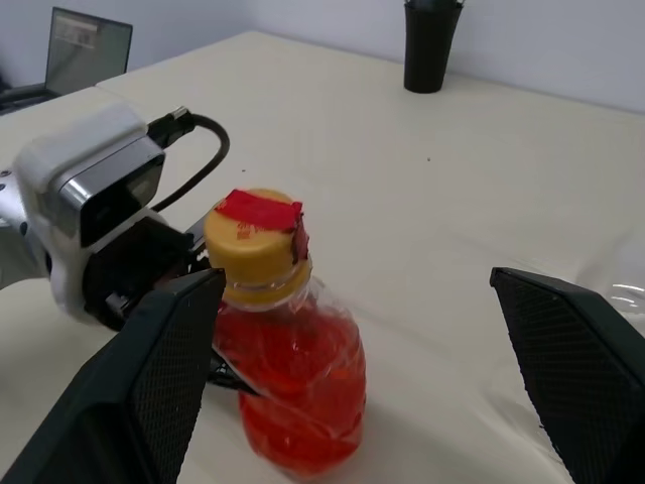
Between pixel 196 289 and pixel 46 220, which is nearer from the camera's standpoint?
pixel 196 289

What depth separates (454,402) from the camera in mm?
264

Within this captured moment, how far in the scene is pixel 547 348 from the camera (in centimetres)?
7.9

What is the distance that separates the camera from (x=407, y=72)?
0.629 metres

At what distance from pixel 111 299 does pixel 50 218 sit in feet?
0.148

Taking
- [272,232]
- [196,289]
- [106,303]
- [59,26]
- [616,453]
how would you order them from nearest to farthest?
[616,453], [196,289], [272,232], [106,303], [59,26]

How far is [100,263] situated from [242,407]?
0.322 feet

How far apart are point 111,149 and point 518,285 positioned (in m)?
0.145

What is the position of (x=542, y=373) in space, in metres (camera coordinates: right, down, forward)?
(0.046, 0.027, 0.080)

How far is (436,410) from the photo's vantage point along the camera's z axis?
0.260 metres

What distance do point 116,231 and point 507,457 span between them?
255mm

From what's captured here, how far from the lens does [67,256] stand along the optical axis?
0.563ft

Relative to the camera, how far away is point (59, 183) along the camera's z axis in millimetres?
139

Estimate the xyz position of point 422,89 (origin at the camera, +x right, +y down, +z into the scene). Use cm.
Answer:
(17.0, -23.9, 62.9)

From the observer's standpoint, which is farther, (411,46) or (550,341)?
(411,46)

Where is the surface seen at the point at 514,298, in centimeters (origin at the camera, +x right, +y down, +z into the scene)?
(4.7, 1.4, 9.4)

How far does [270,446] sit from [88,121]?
16.6 centimetres

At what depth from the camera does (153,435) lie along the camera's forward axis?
0.062 m

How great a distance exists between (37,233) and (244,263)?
0.107 meters

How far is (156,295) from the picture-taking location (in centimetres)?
7.7

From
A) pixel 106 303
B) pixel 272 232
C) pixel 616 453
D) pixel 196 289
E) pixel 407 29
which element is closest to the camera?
pixel 616 453

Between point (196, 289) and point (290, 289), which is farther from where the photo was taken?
point (290, 289)

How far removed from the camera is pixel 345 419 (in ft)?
0.608
